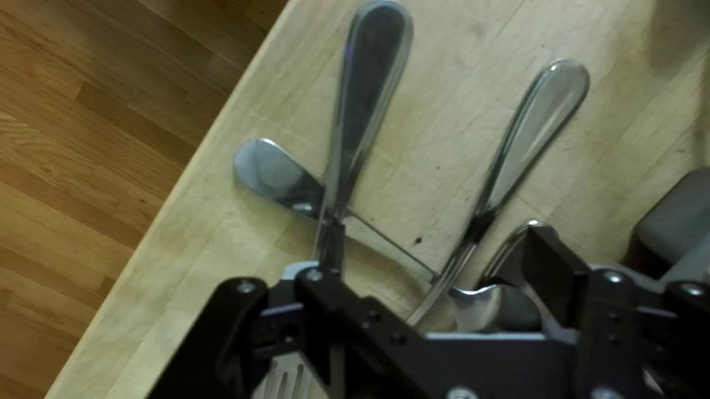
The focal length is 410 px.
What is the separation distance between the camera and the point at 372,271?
0.588ft

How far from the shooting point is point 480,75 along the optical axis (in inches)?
6.14

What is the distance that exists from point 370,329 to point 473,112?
0.343ft

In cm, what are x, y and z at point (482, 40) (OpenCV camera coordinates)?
(4.6, -6.0, 15.2)

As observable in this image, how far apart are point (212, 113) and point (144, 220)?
0.353m

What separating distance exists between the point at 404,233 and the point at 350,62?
0.240 ft

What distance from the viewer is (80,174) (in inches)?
40.94

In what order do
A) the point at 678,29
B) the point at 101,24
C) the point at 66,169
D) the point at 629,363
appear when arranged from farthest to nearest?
the point at 66,169, the point at 101,24, the point at 678,29, the point at 629,363

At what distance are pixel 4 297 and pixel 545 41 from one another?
1481 mm

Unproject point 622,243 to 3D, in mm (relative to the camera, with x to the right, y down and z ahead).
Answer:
(122, 20, 188)

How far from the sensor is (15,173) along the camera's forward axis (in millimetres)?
1027

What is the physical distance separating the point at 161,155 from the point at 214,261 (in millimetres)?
986

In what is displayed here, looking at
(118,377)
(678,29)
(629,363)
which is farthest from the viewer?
(118,377)

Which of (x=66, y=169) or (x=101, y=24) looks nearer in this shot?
(x=101, y=24)

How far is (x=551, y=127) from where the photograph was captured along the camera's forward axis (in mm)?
166

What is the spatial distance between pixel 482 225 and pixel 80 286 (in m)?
1.294

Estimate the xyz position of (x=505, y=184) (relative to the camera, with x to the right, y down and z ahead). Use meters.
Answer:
(0.062, -0.007, 0.172)

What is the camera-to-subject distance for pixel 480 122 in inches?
6.37

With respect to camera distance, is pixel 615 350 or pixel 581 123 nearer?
pixel 615 350

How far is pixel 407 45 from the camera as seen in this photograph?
0.488 feet

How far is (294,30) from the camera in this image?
14.3 cm

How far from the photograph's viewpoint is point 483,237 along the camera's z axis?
179 millimetres

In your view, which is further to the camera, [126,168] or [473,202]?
[126,168]
